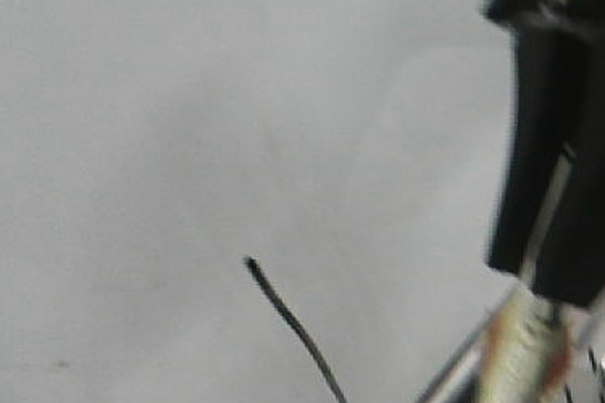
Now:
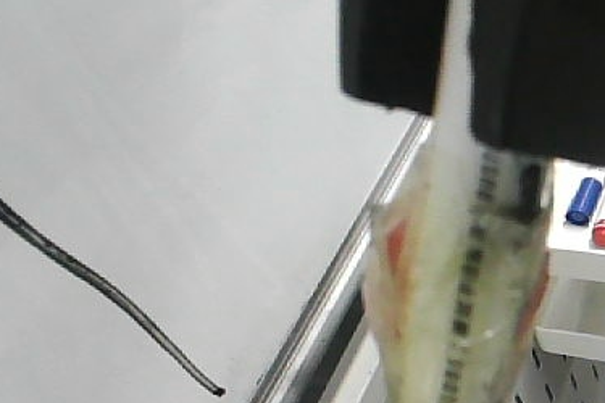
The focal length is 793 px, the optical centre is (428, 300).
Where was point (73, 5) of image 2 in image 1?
[319, 152]
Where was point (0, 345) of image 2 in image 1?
[239, 361]
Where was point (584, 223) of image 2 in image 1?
out of view
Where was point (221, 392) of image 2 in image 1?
out of view
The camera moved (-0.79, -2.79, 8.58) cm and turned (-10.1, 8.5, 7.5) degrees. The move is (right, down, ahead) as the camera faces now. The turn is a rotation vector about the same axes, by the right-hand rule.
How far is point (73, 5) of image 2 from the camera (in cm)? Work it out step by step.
Match in image 1: (319, 152)
Lens distortion: small
Corrected for the turn = (319, 152) rotated by (10.1, -8.5, -7.5) degrees = (157, 18)
Shift in x = 157 - 73 = 84 px
Pixels from centre = 157 - 428 = -271 px
Depth = (focal length * move right - pixels from centre * move ahead) / shift = (793 * (-0.79) - (-271) * 8.58) / 84 = (-626.47 - (-2325.18)) / 84 = 1698.71 / 84 = 20.2 cm
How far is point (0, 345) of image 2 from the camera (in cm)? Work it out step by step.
Match in image 1: (239, 361)
Lens distortion: small
Corrected for the turn = (239, 361) rotated by (10.1, -8.5, -7.5) degrees = (110, 254)
Shift in x = 110 - 0 = 110 px
Pixels from centre = 110 - 428 = -318 px
Depth = (focal length * move right - pixels from centre * move ahead) / shift = (793 * (-0.79) - (-318) * 8.58) / 110 = (-626.47 - (-2728.44)) / 110 = 2101.97 / 110 = 19.1 cm
